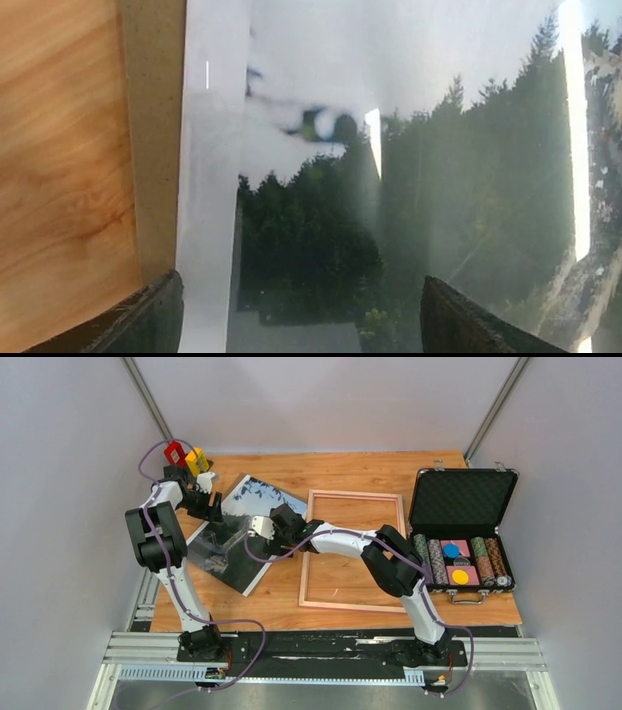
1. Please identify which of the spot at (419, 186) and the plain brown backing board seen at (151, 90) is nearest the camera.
The plain brown backing board seen at (151, 90)
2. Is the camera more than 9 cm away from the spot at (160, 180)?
Yes
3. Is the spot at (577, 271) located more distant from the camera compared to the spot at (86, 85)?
Yes
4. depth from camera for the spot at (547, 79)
About 16.2 cm
